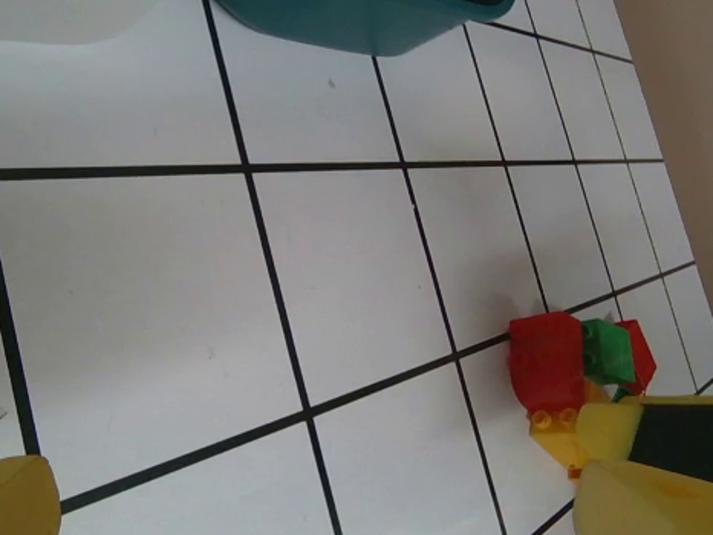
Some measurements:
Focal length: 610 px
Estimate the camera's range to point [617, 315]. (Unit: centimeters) Around 44.5 centimeters
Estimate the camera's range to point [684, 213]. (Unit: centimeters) Around 62.9 centimeters
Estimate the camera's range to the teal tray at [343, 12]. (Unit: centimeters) Around 24.2 centimeters
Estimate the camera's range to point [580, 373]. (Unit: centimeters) Around 32.0 centimeters
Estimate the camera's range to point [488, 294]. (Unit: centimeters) Around 33.9 centimeters
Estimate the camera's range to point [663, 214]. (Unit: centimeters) Around 55.8 centimeters
